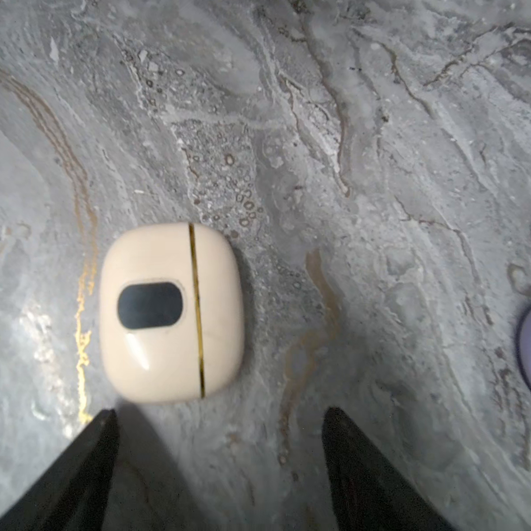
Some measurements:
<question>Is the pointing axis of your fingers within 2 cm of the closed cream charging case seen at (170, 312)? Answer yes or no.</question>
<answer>no</answer>
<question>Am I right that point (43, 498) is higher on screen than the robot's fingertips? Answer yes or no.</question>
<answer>no</answer>
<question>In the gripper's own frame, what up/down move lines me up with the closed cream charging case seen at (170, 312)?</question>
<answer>up by 3.4 cm</answer>
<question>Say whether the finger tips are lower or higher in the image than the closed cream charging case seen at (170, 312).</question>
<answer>lower</answer>
